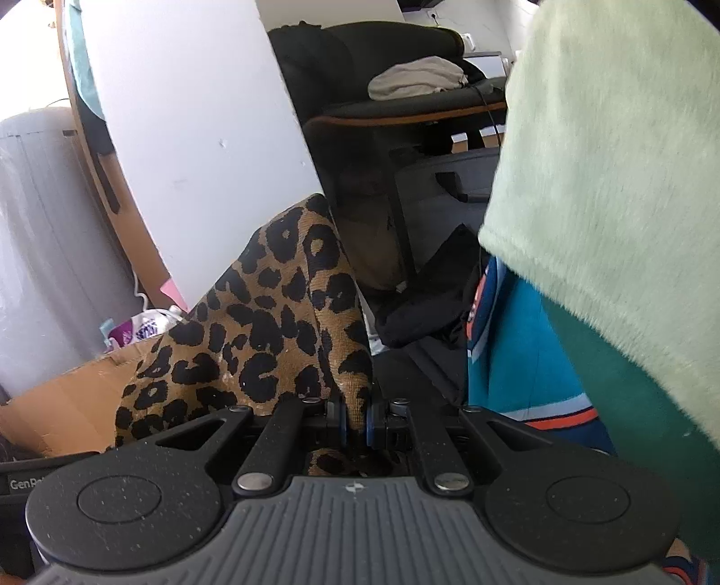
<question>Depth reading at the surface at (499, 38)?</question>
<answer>242.3 centimeters</answer>
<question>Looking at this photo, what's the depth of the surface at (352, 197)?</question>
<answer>80.3 centimeters</answer>
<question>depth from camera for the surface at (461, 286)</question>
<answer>50.2 centimeters</answer>
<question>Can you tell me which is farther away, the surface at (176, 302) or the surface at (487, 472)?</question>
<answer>The surface at (176, 302)</answer>
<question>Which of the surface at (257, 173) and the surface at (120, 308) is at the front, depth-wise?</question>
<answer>The surface at (257, 173)</answer>
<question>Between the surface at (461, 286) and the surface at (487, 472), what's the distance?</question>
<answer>46.3 centimeters</answer>
